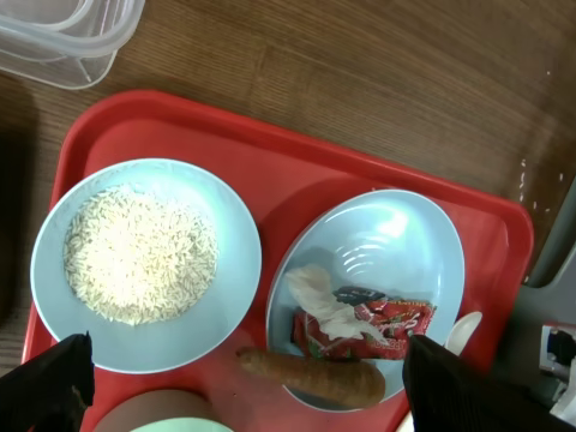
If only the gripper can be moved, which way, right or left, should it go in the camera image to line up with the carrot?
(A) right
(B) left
A

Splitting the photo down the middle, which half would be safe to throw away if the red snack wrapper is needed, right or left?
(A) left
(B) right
A

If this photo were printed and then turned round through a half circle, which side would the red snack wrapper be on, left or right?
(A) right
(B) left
B

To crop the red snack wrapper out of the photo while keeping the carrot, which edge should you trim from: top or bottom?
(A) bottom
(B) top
B

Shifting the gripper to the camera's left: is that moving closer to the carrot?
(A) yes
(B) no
B

